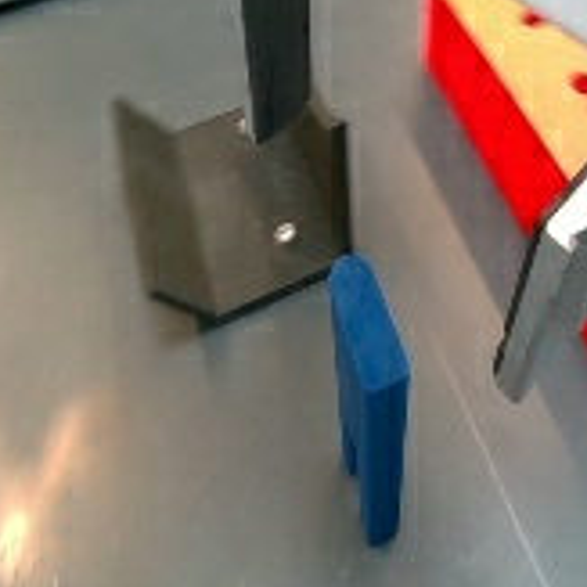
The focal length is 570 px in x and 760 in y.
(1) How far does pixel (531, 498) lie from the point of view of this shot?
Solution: Around 23.9 cm.
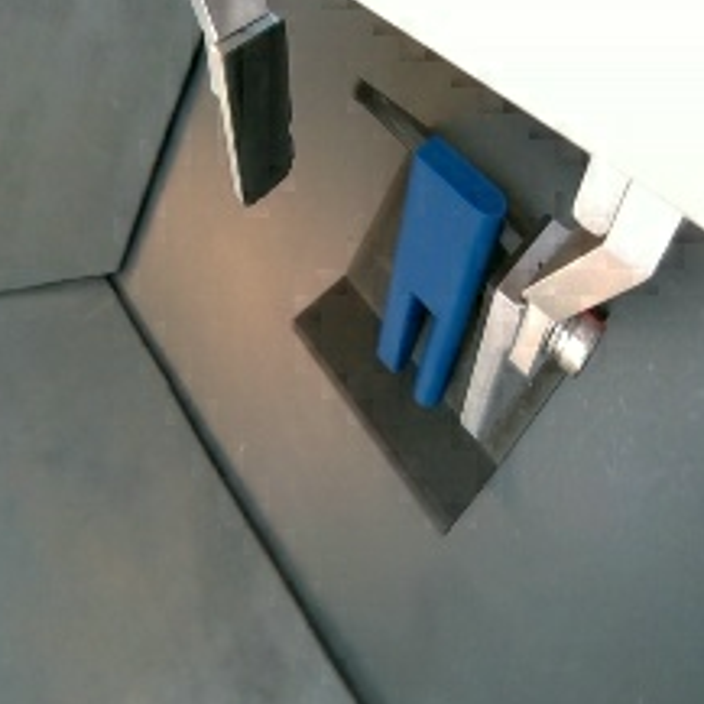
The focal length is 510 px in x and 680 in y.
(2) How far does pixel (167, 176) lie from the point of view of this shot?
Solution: Around 38.5 cm.
